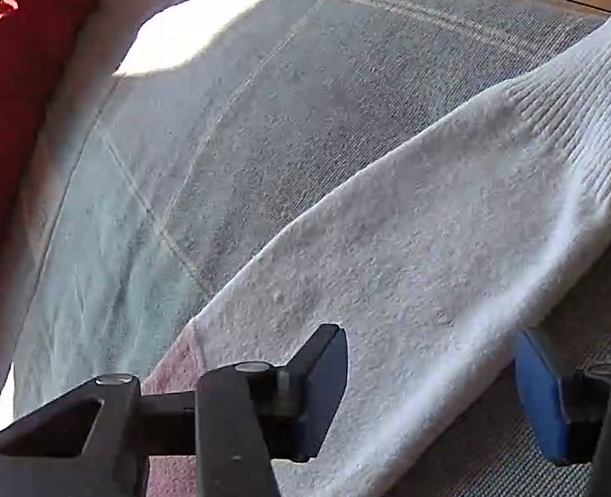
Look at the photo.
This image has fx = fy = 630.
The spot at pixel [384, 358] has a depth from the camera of 19.3 cm.
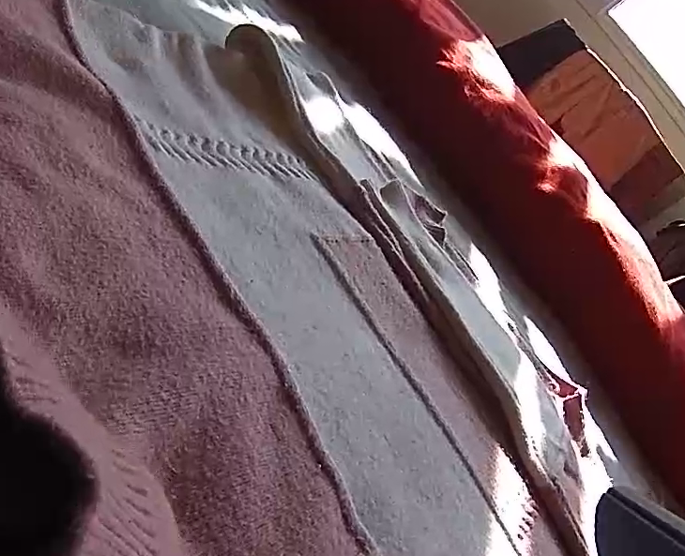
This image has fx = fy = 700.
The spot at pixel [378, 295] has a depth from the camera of 36.7 cm.
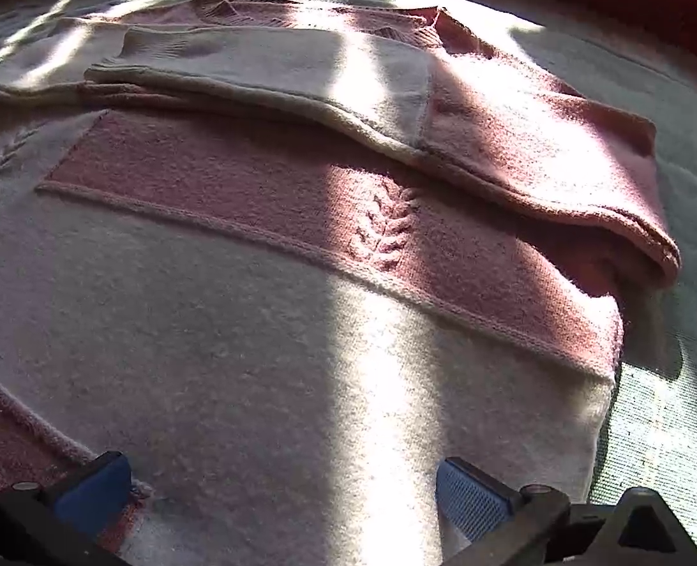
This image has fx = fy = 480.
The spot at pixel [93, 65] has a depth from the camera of 25.9 cm.
